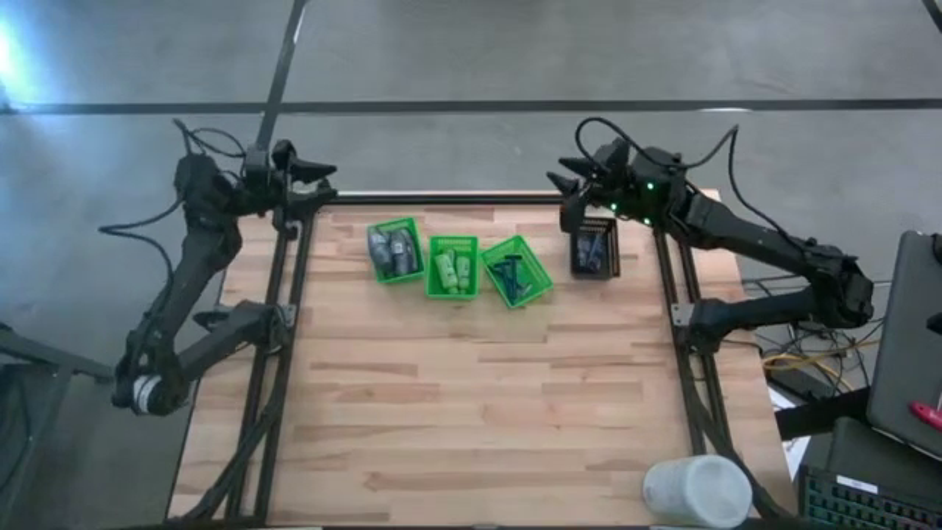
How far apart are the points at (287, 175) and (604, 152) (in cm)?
52.3
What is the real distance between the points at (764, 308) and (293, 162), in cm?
83.6
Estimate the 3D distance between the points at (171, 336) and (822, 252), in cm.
94.4
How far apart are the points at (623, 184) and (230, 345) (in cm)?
73.5
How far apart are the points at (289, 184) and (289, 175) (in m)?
0.020
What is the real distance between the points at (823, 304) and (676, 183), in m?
0.277
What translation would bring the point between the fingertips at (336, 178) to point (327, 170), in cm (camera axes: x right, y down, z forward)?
-1.9, -1.7, 1.2
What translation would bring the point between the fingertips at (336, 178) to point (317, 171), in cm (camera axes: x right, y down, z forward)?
-3.7, -1.5, 1.5
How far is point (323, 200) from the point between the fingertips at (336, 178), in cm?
4.5
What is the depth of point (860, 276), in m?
0.684
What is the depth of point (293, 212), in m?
0.746
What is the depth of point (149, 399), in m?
0.674
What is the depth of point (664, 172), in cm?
65.6
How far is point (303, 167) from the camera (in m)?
0.790
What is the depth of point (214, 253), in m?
0.733
